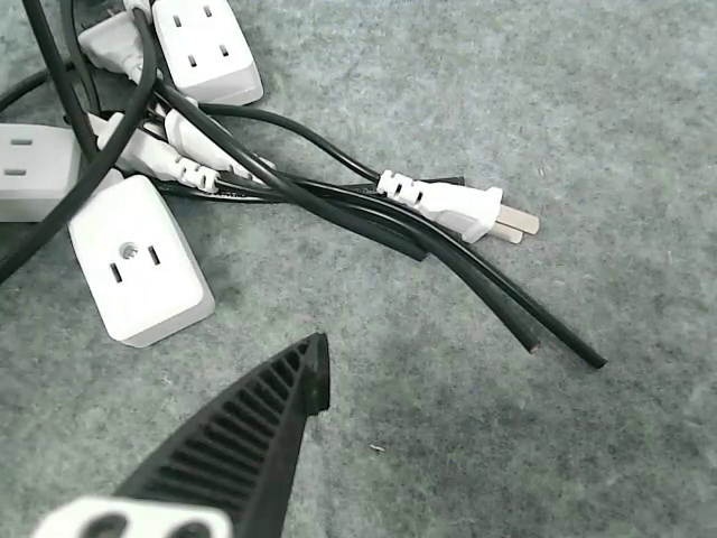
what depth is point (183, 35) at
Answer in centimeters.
roughly 19.1 centimeters
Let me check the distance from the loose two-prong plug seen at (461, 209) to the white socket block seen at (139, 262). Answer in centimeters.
roughly 10.2 centimeters
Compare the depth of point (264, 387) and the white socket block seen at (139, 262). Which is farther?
the white socket block seen at (139, 262)
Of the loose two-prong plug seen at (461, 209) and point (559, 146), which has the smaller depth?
the loose two-prong plug seen at (461, 209)
